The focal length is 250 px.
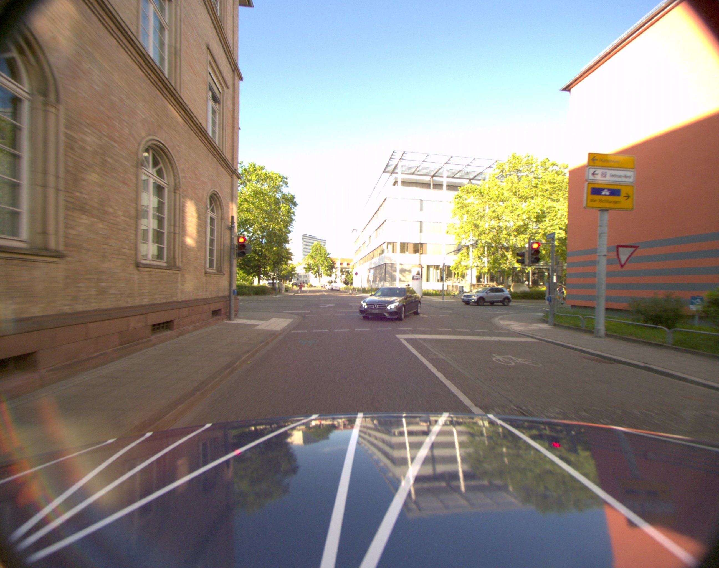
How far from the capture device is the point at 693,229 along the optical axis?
8860 millimetres

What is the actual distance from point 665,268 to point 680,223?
167 cm

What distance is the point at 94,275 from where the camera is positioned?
418cm

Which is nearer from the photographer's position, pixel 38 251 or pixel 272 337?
pixel 38 251

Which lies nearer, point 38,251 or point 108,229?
point 38,251

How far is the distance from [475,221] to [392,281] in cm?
1803

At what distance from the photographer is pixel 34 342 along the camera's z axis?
10.6 feet

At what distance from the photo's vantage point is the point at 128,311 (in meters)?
4.87

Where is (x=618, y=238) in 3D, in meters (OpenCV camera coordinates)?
(11.35, -2.15, 11.12)

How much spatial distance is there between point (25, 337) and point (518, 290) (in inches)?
1557

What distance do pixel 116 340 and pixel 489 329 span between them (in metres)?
10.9

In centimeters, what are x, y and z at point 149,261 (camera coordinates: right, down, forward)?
(-510, -62, 610)

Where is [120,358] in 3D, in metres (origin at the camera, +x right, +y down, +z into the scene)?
(-4.34, 1.29, 4.55)

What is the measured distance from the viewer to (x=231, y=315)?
9.51 meters

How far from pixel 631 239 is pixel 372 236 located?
1866 inches

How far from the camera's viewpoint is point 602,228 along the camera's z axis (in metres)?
11.8

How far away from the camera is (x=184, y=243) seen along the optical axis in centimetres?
687

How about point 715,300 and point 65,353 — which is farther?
point 715,300

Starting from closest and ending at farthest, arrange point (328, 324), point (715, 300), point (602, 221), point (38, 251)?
1. point (38, 251)
2. point (715, 300)
3. point (328, 324)
4. point (602, 221)

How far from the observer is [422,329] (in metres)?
9.20

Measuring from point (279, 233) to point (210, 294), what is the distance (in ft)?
79.6

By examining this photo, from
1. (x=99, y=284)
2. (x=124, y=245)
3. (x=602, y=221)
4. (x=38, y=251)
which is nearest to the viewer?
(x=38, y=251)

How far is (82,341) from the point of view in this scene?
12.7 feet
